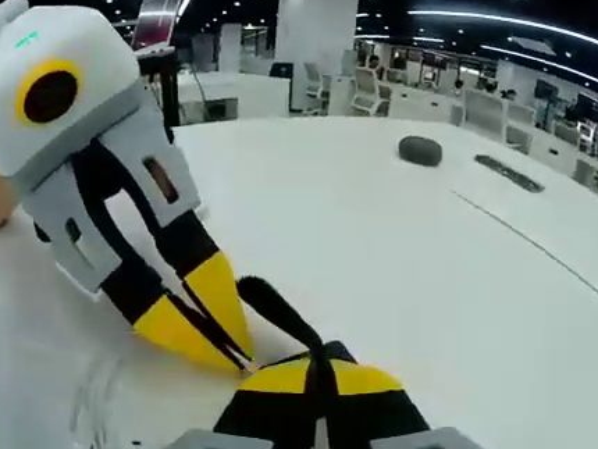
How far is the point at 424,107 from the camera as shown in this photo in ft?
7.719

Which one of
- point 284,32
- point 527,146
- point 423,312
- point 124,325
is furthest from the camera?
point 284,32

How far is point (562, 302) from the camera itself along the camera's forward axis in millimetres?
170

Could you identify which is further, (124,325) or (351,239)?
(351,239)

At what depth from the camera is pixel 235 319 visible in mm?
123

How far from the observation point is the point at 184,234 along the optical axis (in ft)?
0.390

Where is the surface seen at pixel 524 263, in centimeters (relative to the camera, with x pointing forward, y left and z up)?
(21.8, -21.4, -3.6)

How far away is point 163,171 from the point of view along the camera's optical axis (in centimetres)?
12.0

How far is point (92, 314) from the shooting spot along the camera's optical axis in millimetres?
145

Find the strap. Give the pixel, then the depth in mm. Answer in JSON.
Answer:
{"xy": [280, 319], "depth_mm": 132}

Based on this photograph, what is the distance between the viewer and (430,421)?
4.13 inches

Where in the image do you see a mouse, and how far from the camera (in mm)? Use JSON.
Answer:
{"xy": [422, 150], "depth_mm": 437}

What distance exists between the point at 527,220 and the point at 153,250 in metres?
0.420

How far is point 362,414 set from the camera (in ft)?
0.232

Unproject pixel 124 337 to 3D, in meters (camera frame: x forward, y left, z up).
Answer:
(0.137, 0.100, -0.062)

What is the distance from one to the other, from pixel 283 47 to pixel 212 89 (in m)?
2.987

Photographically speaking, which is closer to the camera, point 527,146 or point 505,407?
point 505,407

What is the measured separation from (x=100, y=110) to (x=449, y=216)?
0.313 metres

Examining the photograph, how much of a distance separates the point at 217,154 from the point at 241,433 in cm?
38.4
